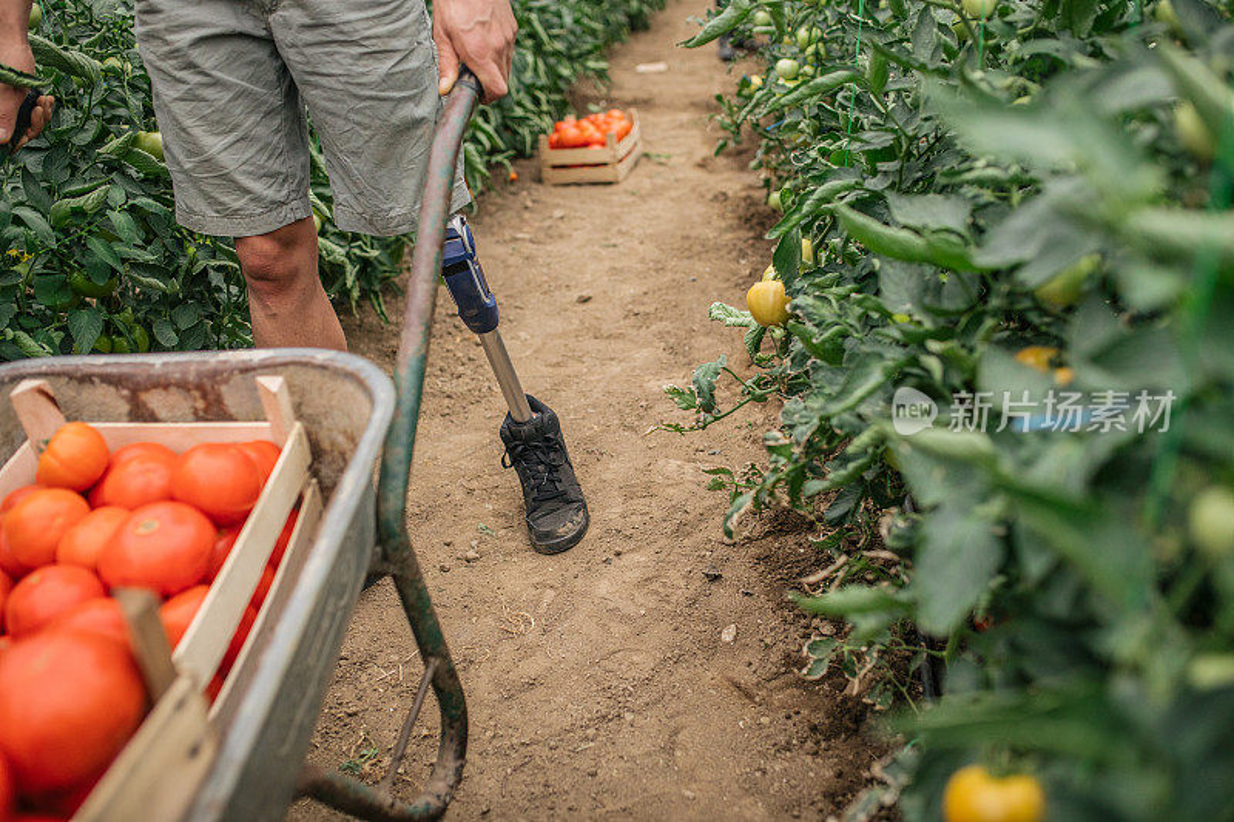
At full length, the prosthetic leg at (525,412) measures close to 0.54 m.
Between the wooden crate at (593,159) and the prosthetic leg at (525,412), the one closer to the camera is the prosthetic leg.
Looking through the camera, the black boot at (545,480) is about 1.77 m away.
